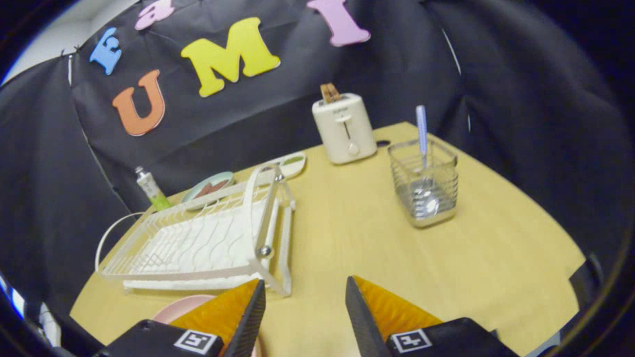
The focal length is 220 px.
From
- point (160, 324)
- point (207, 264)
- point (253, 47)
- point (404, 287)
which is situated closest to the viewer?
point (160, 324)

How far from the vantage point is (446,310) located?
15.5cm

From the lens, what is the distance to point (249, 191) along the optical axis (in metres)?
0.27

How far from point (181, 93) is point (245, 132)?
347mm

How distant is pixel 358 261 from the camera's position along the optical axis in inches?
10.27

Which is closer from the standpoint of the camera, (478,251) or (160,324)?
(160,324)

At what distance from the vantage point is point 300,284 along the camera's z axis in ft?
0.81

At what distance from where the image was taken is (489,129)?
689 mm

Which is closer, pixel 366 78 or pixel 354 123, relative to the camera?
pixel 354 123

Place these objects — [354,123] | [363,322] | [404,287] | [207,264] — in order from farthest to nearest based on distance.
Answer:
[354,123]
[207,264]
[404,287]
[363,322]

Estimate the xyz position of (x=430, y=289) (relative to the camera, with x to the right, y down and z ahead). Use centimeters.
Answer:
(12.5, 13.4, 18.9)

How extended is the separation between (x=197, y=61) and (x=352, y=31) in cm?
61.0

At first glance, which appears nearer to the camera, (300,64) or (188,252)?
(188,252)

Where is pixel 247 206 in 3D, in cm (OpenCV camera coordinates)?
(-8.2, 3.7, 25.1)

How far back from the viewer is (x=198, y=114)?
29.91 inches

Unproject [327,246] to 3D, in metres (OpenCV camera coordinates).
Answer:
(0.014, 0.111, 0.303)

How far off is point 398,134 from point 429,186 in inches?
19.51

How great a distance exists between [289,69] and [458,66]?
72.3 cm

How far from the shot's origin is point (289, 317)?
0.20 meters

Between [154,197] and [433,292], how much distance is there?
82.4cm

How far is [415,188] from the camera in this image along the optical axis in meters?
0.27

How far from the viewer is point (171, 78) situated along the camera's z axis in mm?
668

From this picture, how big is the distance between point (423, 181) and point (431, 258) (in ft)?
0.37
